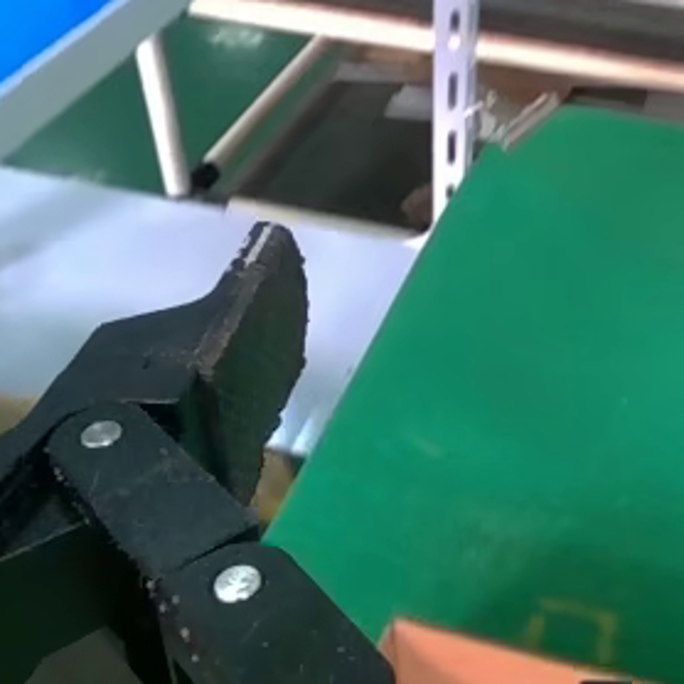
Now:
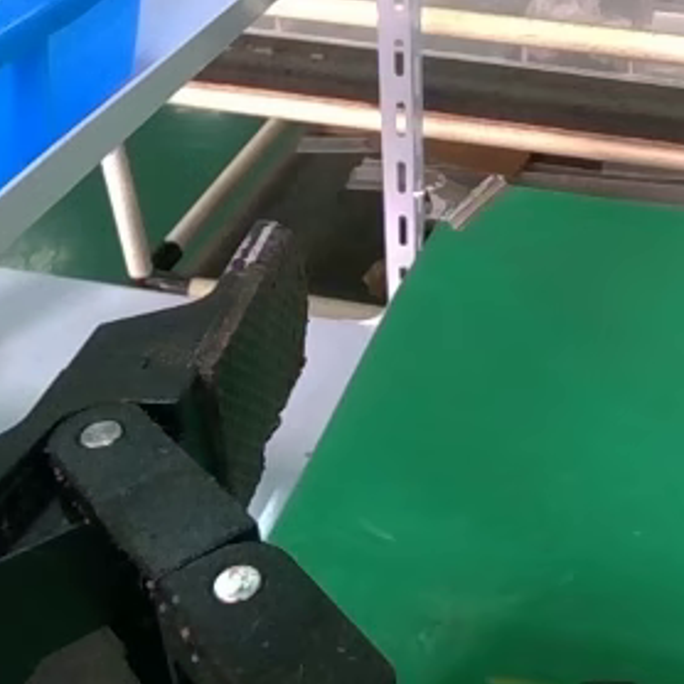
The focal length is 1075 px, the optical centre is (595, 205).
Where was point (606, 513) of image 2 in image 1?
[661, 438]
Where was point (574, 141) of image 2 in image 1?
[625, 67]
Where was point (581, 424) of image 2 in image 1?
[635, 348]
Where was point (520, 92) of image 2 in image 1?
[572, 14]
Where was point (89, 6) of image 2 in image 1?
out of view
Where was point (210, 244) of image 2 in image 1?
[248, 166]
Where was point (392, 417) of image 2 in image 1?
[441, 333]
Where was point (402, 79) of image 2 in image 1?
out of view
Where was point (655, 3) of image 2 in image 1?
out of view
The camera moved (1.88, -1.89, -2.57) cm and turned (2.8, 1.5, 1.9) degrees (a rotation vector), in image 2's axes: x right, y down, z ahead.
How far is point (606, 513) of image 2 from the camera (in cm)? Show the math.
In image 1: (661, 438)
Lens distortion: small
Corrected for the turn = (661, 438) rotated by (-2.8, -1.5, -1.9) degrees = (642, 491)
Parallax in x = 642 - 606 = 36 px
Pixels from centre = 642 - 595 = 47 px
Depth = (focal length × move right - pixels from centre × move ahead) / parallax = (1075 × 1.88 - 47 × (-2.57)) / 36 = (2021 - (-120.79)) / 36 = 2141.79 / 36 = 59.5 cm
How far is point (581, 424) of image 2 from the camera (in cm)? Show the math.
In image 1: (635, 348)
Lens distortion: small
Corrected for the turn = (635, 348) rotated by (-2.8, -1.5, -1.9) degrees = (613, 401)
Parallax in x = 613 - 581 = 32 px
Pixels from centre = 613 - 595 = 18 px
Depth = (focal length × move right - pixels from centre × move ahead) / parallax = (1075 × 1.88 - 18 × (-2.57)) / 32 = (2021 - (-46.26)) / 32 = 2067.26 / 32 = 64.6 cm
